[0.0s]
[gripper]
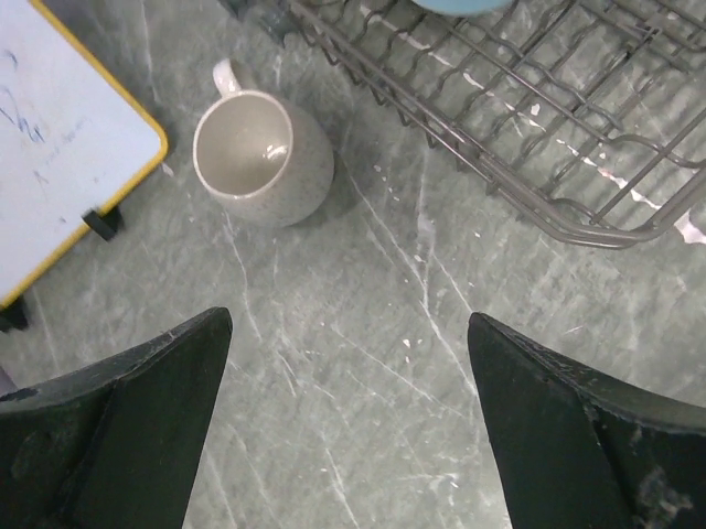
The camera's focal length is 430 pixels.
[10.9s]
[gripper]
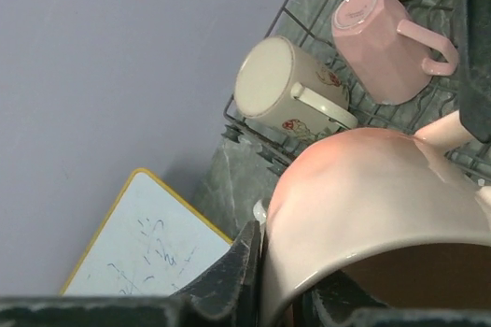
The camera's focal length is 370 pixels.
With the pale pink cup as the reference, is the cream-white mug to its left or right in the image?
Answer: left
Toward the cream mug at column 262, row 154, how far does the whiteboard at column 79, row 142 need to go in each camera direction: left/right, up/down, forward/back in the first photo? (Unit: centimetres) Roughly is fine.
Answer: right 16, down 1, forward 0
